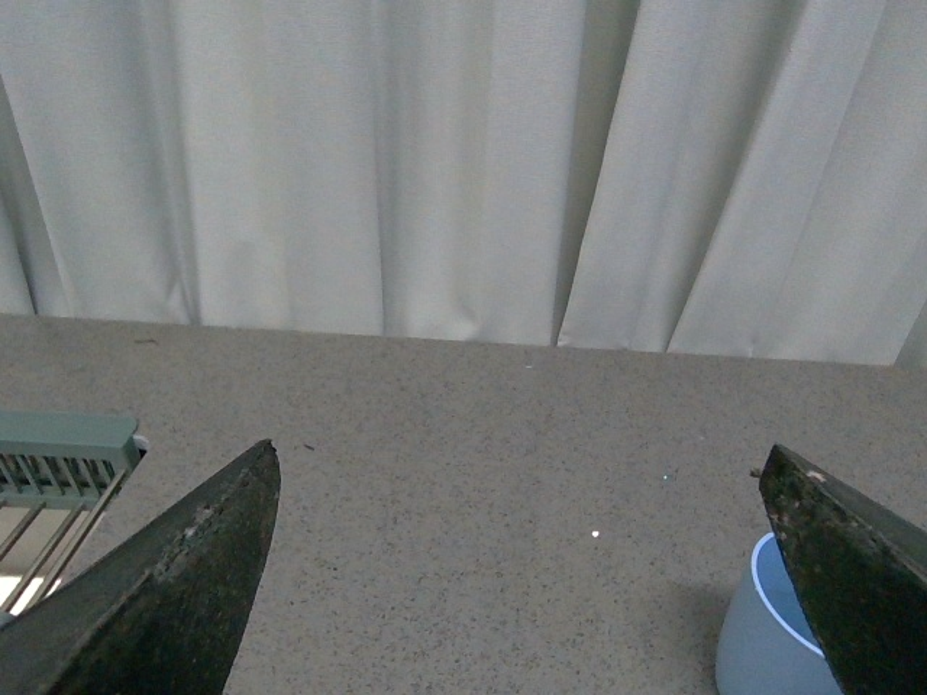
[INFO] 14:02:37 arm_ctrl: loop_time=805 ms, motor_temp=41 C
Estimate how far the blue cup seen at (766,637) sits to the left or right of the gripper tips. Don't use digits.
right: one hundred forty-one millimetres
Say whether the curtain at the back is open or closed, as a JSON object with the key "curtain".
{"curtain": "closed"}
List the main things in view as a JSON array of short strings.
["pale curtain", "speckled grey-brown surface", "green slatted rack with rods", "light blue cup", "two dark gripper fingers"]
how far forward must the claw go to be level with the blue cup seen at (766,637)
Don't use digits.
ninety-eight millimetres
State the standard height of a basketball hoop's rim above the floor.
10 feet (about 3.05 m)
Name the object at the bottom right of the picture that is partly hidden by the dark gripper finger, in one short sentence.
It is a light blue cup.
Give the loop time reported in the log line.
805 ms
